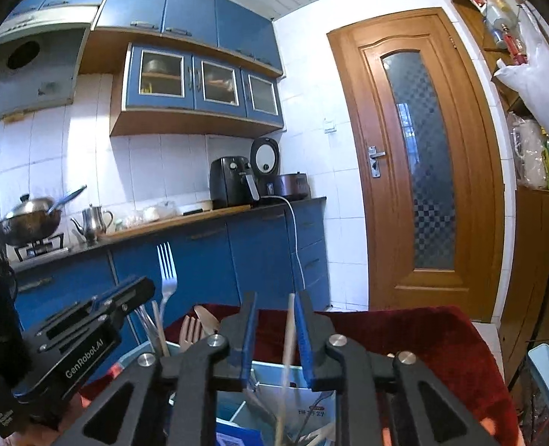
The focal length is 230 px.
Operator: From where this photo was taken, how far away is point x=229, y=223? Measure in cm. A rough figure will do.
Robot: 90 centimeters
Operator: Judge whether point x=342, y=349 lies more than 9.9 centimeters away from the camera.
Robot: no
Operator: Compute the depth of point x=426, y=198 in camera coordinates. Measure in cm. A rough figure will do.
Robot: 104 centimeters
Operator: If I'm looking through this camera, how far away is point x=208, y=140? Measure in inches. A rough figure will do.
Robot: 55 inches
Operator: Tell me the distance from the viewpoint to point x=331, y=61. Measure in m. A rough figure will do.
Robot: 1.21 meters
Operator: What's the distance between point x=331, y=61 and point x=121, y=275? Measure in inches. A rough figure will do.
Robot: 63 inches
